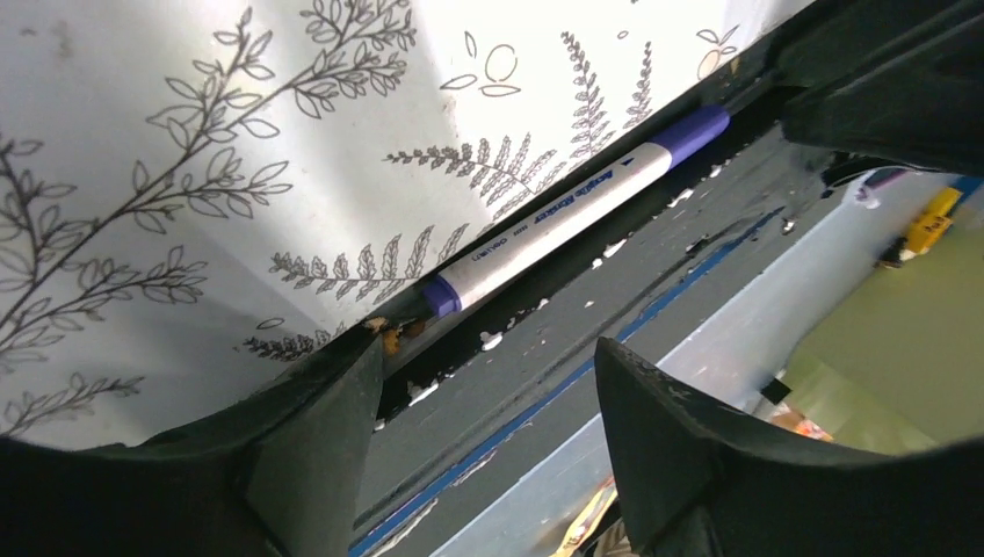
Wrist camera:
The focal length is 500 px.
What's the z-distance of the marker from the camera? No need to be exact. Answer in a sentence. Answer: The z-distance from the camera to the marker is 6 inches.
